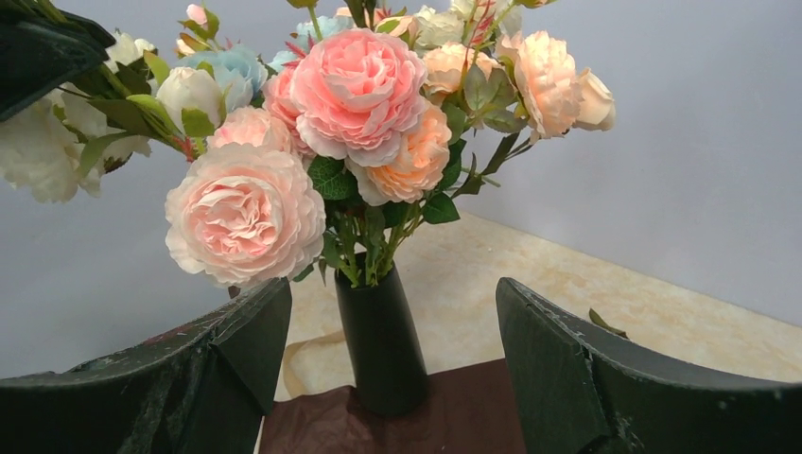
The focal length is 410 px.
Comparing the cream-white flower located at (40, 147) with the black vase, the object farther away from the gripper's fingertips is the black vase.
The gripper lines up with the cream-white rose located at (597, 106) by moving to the right.
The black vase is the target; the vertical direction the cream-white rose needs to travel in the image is down.
